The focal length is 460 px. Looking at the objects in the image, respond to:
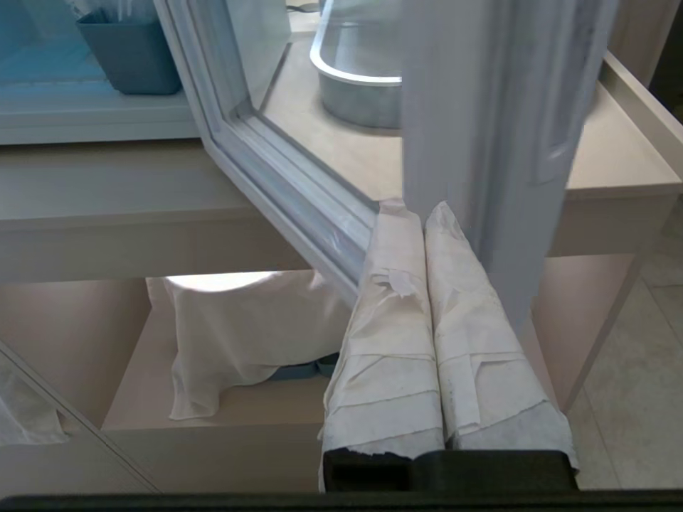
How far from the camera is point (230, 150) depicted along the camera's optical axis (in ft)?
1.414

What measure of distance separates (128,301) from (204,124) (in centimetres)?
63.6

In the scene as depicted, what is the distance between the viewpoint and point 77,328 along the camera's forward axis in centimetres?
81.5

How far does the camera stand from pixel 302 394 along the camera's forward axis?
85.9 centimetres

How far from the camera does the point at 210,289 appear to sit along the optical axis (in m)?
0.743

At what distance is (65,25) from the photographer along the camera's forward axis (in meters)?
0.658

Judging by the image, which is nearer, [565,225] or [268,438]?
[565,225]

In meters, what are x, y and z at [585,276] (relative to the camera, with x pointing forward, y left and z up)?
(0.647, -0.355, -0.030)

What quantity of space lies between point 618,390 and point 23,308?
1.334 metres

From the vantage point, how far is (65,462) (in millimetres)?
954

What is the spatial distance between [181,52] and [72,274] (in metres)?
0.292

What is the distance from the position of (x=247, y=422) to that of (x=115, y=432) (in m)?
0.240

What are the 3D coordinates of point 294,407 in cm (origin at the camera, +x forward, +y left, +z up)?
(84.5, 8.3, -27.3)

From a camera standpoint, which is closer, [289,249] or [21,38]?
[289,249]

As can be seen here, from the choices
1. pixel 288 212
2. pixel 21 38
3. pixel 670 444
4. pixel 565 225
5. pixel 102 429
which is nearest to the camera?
pixel 288 212

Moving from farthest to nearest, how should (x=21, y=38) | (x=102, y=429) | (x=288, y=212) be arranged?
(x=102, y=429) → (x=21, y=38) → (x=288, y=212)

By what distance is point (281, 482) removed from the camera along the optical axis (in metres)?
1.021

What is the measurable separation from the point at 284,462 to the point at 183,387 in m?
0.261

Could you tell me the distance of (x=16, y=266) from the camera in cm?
54.1

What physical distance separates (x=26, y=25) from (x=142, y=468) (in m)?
0.810

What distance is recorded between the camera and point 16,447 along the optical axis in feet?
2.923

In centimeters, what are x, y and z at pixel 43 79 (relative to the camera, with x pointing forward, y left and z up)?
(58.3, 35.3, 21.0)
